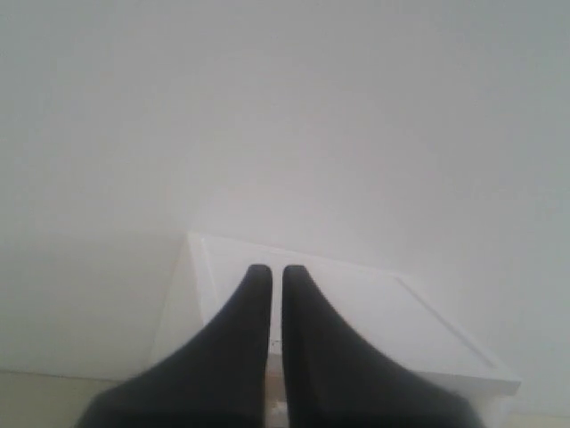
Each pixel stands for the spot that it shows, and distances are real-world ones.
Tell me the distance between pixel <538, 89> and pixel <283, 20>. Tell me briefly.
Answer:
Roughly 381 millimetres in a straight line.
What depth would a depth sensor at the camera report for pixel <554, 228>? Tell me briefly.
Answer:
About 720 millimetres.
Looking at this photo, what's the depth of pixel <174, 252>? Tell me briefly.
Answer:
Depth: 594 millimetres.
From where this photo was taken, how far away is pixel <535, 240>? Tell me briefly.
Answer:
Depth: 719 millimetres.
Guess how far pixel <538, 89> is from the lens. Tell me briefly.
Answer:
About 626 millimetres.
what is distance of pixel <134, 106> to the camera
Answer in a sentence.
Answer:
The camera is 514 millimetres from pixel <134, 106>.
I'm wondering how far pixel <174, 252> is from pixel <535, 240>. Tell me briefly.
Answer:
Somewhere around 571 millimetres.
